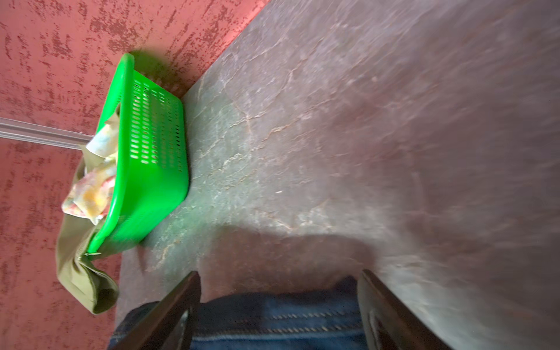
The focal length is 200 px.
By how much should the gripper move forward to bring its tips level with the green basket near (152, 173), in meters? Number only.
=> 0.168
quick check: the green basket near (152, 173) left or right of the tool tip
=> left
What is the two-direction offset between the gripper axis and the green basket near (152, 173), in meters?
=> 0.158 left, 0.032 down
